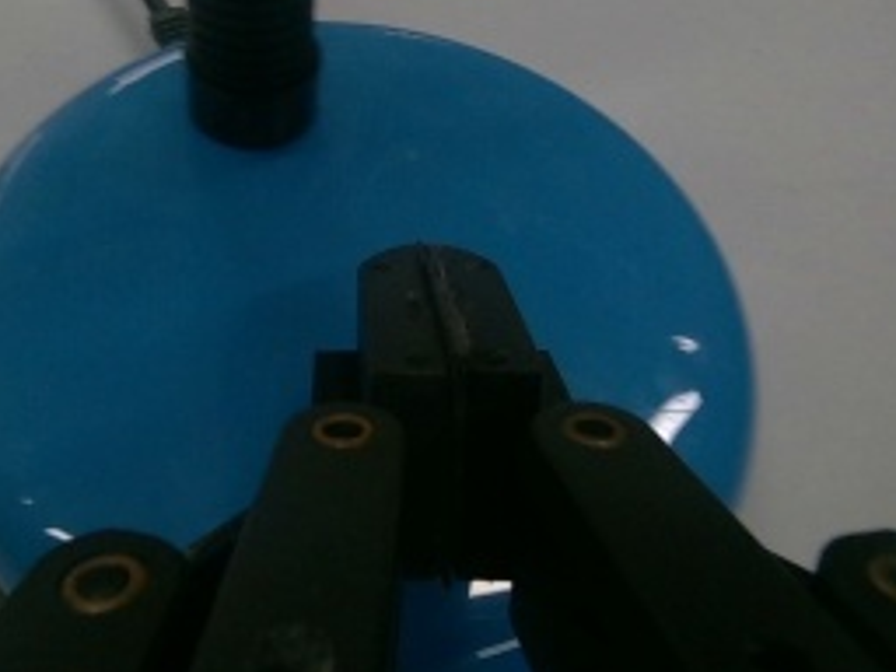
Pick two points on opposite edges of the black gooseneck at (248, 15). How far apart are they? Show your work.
Actual span ≈ 2.0 cm
Endpoints: (187, 15), (313, 15)
Span in pixels = 313 - 187 = 126 px
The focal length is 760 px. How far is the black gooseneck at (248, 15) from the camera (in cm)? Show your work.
Distance from the camera = focal length × actual span / span in pixels = 760 × 2.0 / 126 = 12.1 cm
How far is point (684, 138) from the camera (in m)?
0.186
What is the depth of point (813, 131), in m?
0.192
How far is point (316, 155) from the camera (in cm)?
13.7
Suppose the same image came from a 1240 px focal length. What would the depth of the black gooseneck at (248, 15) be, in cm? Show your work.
Distance from the camera = focal length × actual span / span in pixels = 1240 × 2.0 / 126 = 19.7 cm
